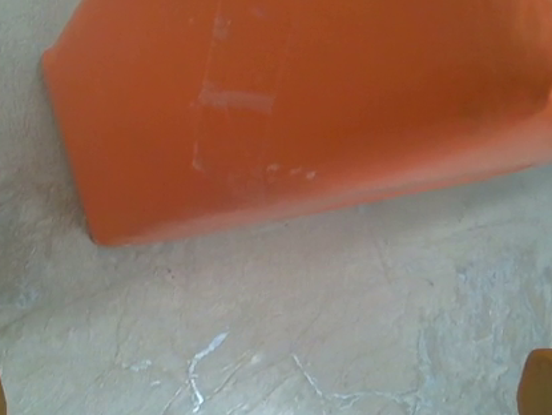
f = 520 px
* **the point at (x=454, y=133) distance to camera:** 65 mm
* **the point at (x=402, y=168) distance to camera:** 79 mm
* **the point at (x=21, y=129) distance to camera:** 163 mm
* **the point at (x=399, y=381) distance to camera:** 249 mm
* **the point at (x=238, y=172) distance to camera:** 101 mm
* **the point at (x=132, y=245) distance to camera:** 180 mm
